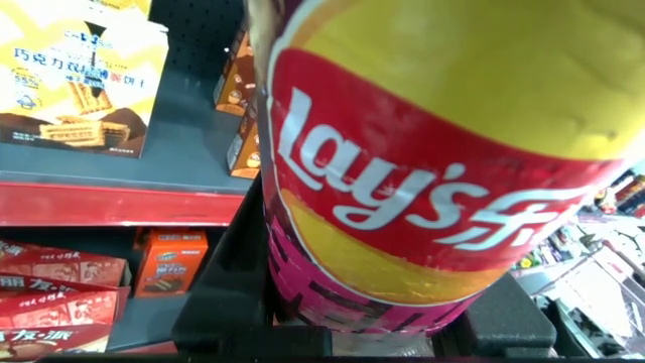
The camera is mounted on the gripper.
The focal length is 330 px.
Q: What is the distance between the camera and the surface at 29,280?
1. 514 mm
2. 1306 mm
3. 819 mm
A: 1
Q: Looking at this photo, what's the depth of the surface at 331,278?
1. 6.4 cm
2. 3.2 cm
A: 1
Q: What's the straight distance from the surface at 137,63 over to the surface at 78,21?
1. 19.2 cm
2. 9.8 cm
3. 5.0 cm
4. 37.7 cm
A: 3
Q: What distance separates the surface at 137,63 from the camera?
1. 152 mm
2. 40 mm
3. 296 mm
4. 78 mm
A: 3
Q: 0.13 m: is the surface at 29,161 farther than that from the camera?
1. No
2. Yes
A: 2
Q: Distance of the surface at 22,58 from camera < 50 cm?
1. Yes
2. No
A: 1
